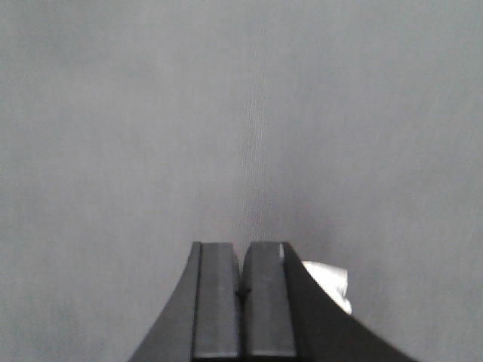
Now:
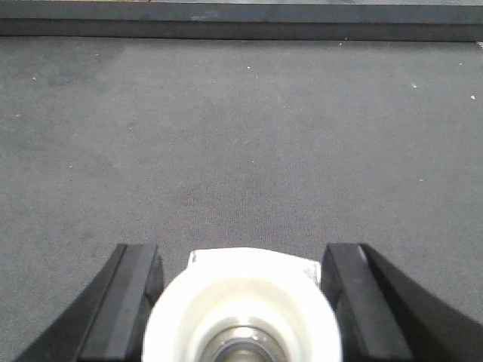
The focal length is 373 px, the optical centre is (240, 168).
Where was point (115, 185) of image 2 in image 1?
[165, 90]
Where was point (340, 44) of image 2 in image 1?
out of view
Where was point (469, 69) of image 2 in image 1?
out of view
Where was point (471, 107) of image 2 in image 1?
out of view
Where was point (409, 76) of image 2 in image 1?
out of view
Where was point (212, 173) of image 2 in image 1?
[268, 75]
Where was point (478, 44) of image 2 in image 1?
out of view
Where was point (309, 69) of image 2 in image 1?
out of view
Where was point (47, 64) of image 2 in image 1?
out of view
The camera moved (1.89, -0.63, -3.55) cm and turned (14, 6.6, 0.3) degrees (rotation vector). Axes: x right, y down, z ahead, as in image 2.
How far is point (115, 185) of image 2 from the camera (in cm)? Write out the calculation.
In image 1: (165, 90)
Lens distortion: small
With the camera's turn undone = (165, 90) rotated by (-14, -6.6, -0.3) degrees = (121, 182)
Disparity in x = 121 − 115 = 6 px, too small to triangulate
Estimated depth ≈ 50.3 cm
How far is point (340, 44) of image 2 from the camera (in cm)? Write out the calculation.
In image 1: out of view, so can't triangulate
Estimated depth ≈ 79.0 cm
